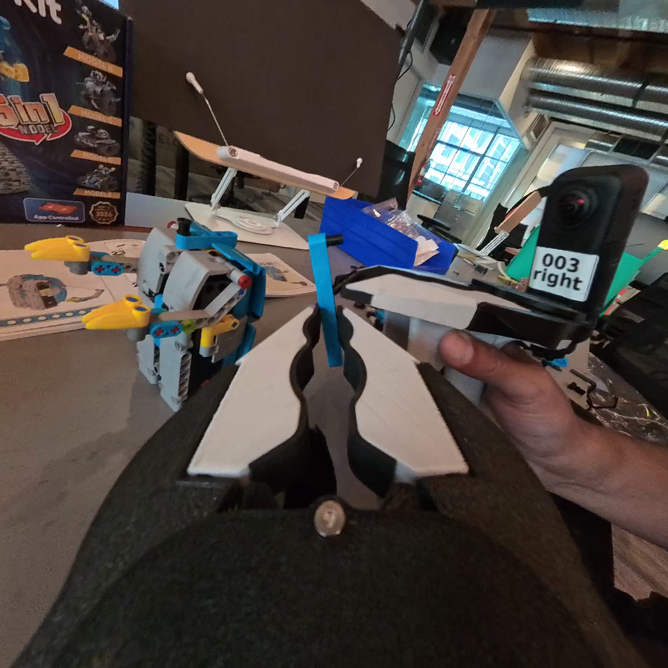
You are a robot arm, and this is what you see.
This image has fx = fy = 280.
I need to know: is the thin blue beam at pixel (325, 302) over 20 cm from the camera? No.
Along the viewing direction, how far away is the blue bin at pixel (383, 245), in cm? 60.9
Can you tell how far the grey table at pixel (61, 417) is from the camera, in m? 0.174
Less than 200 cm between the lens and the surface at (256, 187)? No.
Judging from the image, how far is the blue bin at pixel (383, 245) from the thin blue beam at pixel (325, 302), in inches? 20.2
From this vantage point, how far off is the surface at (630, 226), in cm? 16.7
